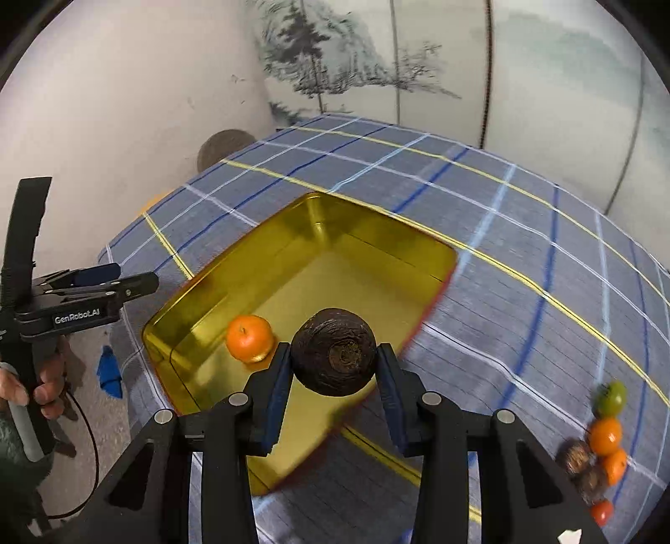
[request] What distance separates point (x=454, y=306) from the camera?
a: 22 centimeters
b: 12 centimeters
c: 41 centimeters
d: 77 centimeters
[reply] a
[request] What distance separates point (x=416, y=144) from the camera?
a: 45 centimeters
b: 317 centimeters
c: 166 centimeters
d: 87 centimeters
[reply] a
[request] What distance separates point (x=331, y=390) from the camera?
a: 20 centimeters
b: 11 centimeters
c: 6 centimeters
d: 3 centimeters
[reply] b
[request] What distance separates point (x=379, y=298) from the camera?
a: 12 centimeters
b: 23 centimeters
[reply] b
[request] What distance separates point (x=229, y=335) from the camera?
a: 19 centimeters
b: 13 centimeters
[reply] a
[request] What distance separates point (x=179, y=223) from the camera?
a: 26 centimeters
b: 37 centimeters
c: 18 centimeters
d: 53 centimeters
[reply] b
